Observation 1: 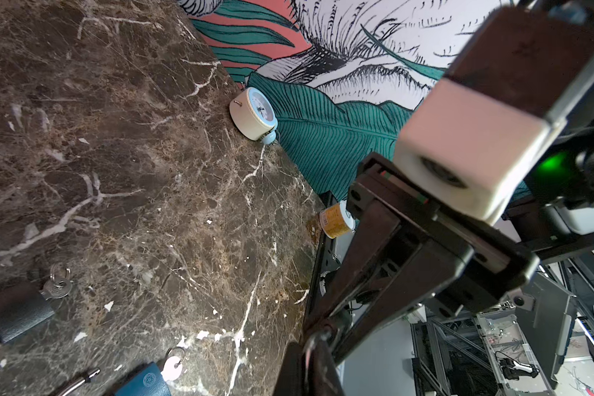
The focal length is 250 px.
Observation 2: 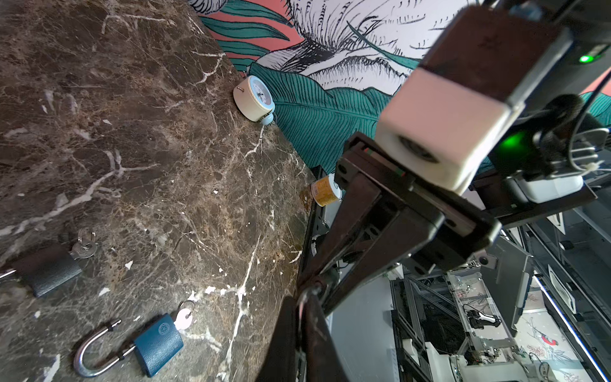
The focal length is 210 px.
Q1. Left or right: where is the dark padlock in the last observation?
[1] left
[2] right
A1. 1

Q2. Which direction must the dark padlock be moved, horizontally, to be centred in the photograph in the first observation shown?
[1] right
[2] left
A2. 1

